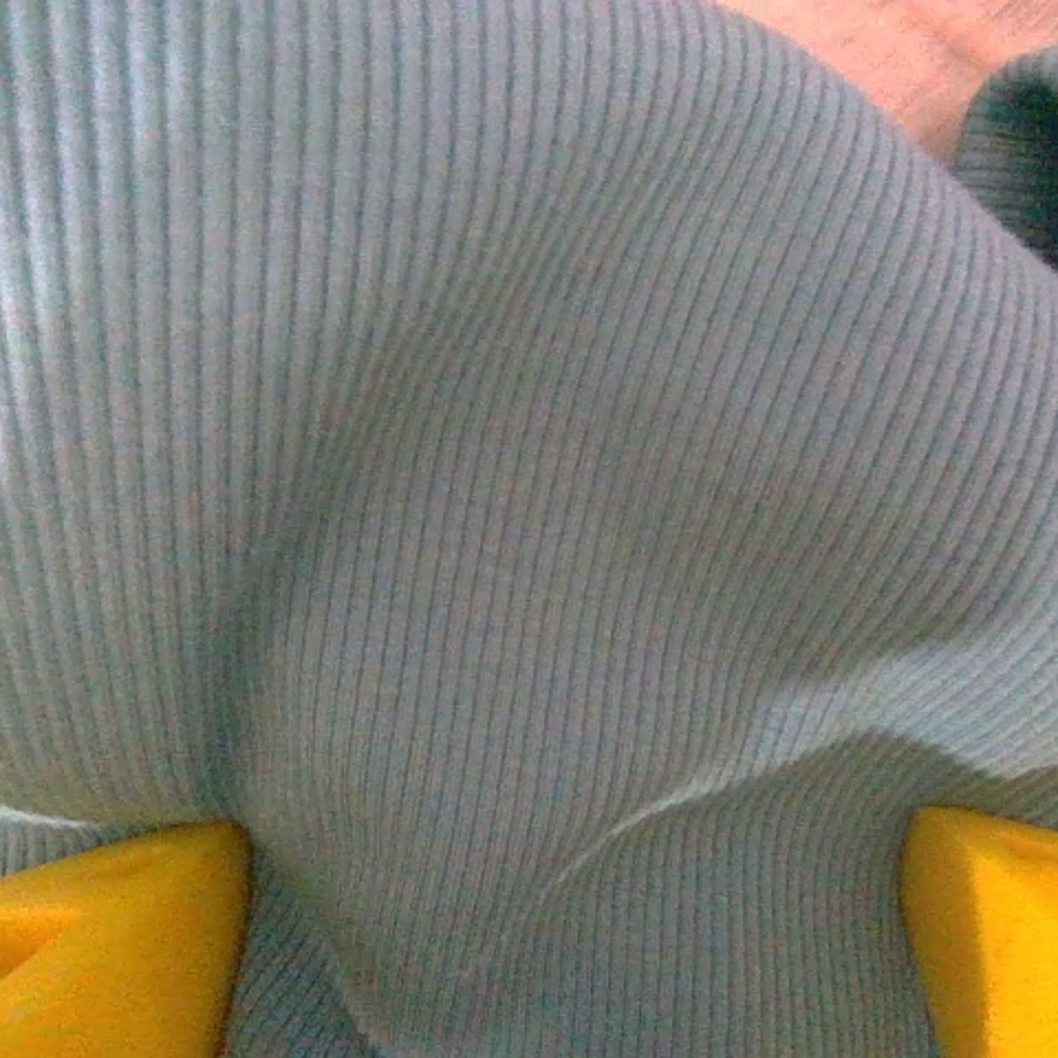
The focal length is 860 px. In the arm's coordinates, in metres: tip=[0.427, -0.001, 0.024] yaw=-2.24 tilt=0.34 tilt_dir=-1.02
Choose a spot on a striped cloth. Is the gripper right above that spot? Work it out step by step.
Striped cloth: pixel (486, 450)
Going straight down, the gripper lands at: (579, 855)
Error right in the image ≈ -0.009 m
Error up in the image ≈ 0.044 m
Image right, in the arm's axes = (cos(yaw), sin(yaw)) = (cos(-2.24), sin(-2.24)) = (-0.620, -0.784)
Image up, in the arm's axes = (-sin(yaw), cos(yaw)) = (0.784, -0.620)
Move = error right × image right + error up × image up = -0.009 × (-0.620, -0.784) + 0.044 × (0.784, -0.620) = (0.040, -0.020) m
Target = tip + move = (0.427, -0.001) + (0.040, -0.020) = (0.467, -0.021) m
Length of the move = √(0.040² + (-0.020)²) = 0.045 m
Lined up (within 0.02 m)? 0.045 ≥ 0.02, so no
